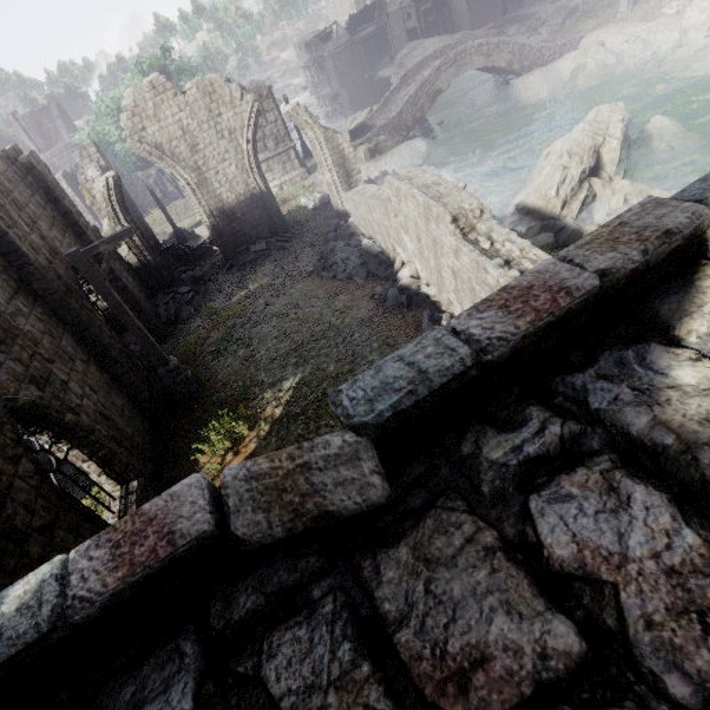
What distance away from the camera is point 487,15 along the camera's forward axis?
58.8 m

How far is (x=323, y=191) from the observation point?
26770 mm

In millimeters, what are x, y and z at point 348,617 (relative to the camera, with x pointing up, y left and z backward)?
(-815, 22, -1339)

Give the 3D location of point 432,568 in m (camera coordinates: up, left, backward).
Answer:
(-0.67, -0.24, -1.37)

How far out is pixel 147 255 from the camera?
1965 cm

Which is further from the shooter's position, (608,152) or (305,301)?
(608,152)

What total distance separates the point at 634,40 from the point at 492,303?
130 feet

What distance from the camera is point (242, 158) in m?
19.4

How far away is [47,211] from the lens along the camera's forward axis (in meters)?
13.1

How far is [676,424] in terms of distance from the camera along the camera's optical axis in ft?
4.79

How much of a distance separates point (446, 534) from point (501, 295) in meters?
0.97

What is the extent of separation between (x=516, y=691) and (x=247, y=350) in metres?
13.2

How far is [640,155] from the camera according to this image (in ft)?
64.5

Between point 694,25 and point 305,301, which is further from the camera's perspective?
point 694,25

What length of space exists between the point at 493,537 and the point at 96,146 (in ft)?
102

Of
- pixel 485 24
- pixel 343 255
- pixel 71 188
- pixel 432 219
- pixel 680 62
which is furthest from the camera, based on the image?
pixel 485 24

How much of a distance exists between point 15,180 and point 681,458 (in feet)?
51.1

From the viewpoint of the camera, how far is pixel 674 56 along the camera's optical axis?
26.8 meters

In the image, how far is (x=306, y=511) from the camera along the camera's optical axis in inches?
58.2

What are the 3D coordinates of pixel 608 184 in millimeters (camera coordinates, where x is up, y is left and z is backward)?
(5968, -8914, -16033)

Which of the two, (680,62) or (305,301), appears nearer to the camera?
(305,301)

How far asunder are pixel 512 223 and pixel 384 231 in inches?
226

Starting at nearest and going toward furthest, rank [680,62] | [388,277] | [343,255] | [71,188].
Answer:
[388,277] < [343,255] < [680,62] < [71,188]
